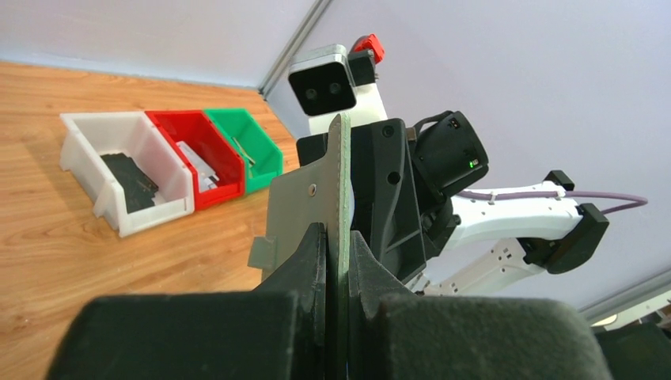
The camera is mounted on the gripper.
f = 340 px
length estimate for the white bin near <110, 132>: 190 mm.
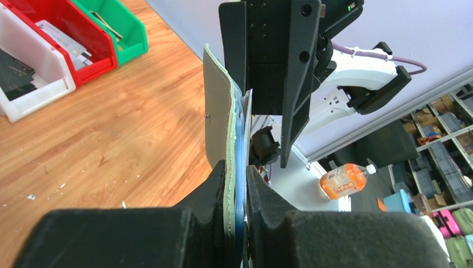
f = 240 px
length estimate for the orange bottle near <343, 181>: 207 mm.
